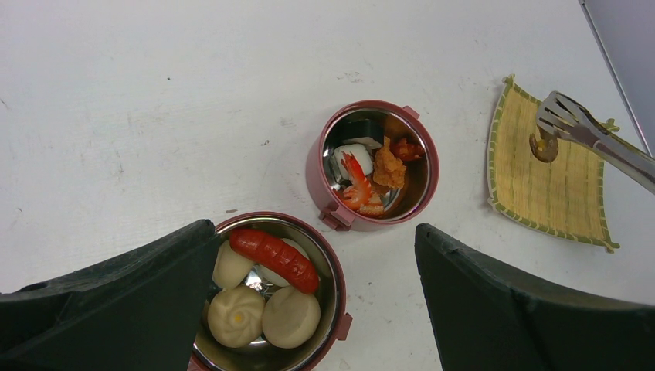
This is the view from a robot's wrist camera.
> Depth estimate for the white chunk @ (355,150), please. Roughly is fine.
Estimated at 16 inches.
> Are my finger tips less than 7.3 inches off from the shrimp @ (358,193)? Yes or no?
no
> Checking alignment with the white chunk @ (355,150): does the arm go left or right?
For the white chunk @ (355,150), it's right.
